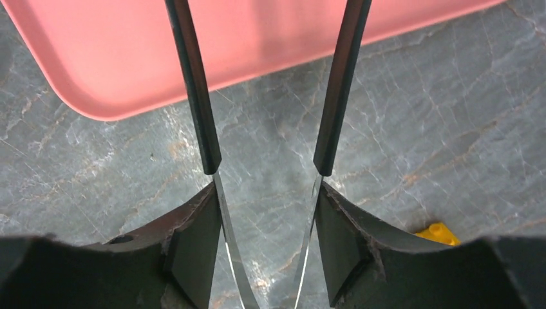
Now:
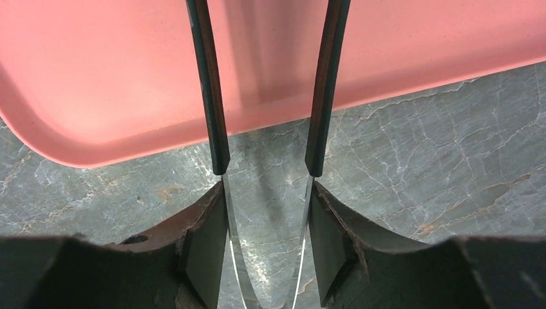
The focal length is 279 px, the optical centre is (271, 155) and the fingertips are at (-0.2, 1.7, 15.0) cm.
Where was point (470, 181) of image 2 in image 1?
[443, 129]
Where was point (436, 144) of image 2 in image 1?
[408, 94]
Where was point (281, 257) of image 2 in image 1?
[279, 212]
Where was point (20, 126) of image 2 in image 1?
[59, 86]
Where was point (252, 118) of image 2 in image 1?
[248, 73]
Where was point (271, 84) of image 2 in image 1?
[273, 38]
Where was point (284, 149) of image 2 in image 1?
[276, 103]
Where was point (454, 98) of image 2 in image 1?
[417, 50]
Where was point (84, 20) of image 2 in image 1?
out of view
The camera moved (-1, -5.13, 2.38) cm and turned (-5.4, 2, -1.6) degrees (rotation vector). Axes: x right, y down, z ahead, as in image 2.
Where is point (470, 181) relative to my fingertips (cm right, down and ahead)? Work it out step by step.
Same point in image 1: (443, 129)
Lens distortion: small
With the camera's turn undone = (443, 129) rotated by (5.4, -2, 1.6) degrees = (433, 108)
Disparity in y = 108 - 181 = -73 px
Pixels from centre = 108 - 155 = -47 px
Depth = (focal length * move down - pixels from centre * move ahead) / disparity = (279 * (-5.13) - (-47) * 2.38) / (-73) = (-1431.27 - (-111.86)) / (-73) = -1319.41 / (-73) = 18.1 cm
Right of the camera = (x - centre x) * depth / focal length = (470 - 271) * 18.1 / 279 = 12.9 cm
Down from the camera = (y - centre y) * depth / focal length = (181 - 155) * 18.1 / 279 = 1.7 cm
Offset = (right, down, depth) - fingertips = (12.9, 1.7, 18.1) - (-0.2, 1.7, 15.0) = (13.1, 0.0, 3.1) cm
Between the fingers? no
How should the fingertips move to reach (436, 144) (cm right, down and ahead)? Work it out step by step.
Same point in image 1: (408, 94)
Lens distortion: small
With the camera's turn undone = (408, 94) rotated by (5.4, -2, 1.6) degrees = (401, 71)
Disparity in y = 71 - 144 = -73 px
Pixels from centre = 71 - 155 = -84 px
Depth = (focal length * move down - pixels from centre * move ahead) / disparity = (279 * (-5.13) - (-84) * 2.38) / (-73) = (-1431.27 - (-199.92)) / (-73) = -1231.35 / (-73) = 16.9 cm
Right of the camera = (x - centre x) * depth / focal length = (436 - 271) * 16.9 / 279 = 10.0 cm
Down from the camera = (y - centre y) * depth / focal length = (144 - 155) * 16.9 / 279 = -0.7 cm
Offset = (right, down, depth) - fingertips = (10.0, -0.7, 16.9) - (-0.2, 1.7, 15.0) = (10.2, -2.4, 1.9) cm
Between the fingers? no
